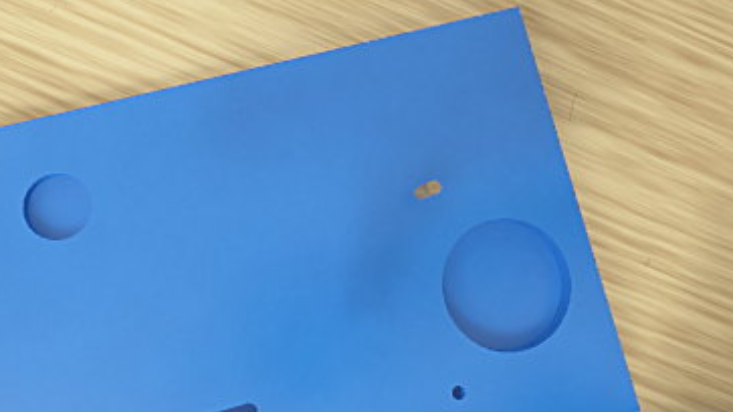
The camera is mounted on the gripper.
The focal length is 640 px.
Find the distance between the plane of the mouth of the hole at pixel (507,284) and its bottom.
0.007 m.
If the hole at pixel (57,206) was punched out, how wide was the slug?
0.021 m.
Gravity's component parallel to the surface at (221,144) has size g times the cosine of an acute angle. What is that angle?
90°.
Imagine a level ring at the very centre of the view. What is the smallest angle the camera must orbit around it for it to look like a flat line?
79°.
